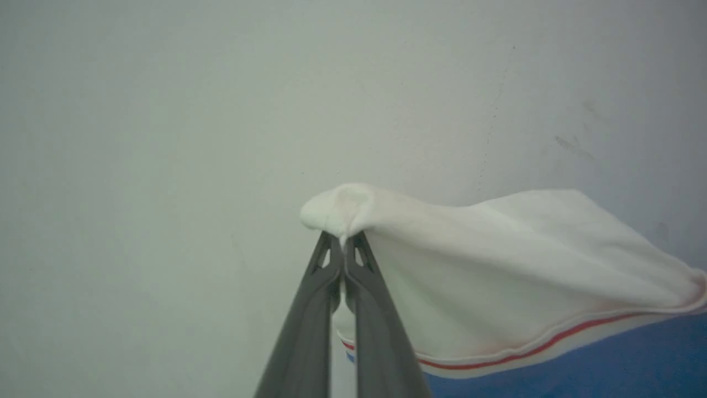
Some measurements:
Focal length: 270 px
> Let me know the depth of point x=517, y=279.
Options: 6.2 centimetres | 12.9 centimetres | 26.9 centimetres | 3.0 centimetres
12.9 centimetres
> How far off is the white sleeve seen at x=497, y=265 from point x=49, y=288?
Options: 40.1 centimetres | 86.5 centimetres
40.1 centimetres
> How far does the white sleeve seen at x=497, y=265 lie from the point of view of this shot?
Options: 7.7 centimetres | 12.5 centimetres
12.5 centimetres
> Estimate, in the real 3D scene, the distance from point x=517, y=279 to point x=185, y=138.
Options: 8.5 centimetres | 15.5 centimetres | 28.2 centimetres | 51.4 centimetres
28.2 centimetres
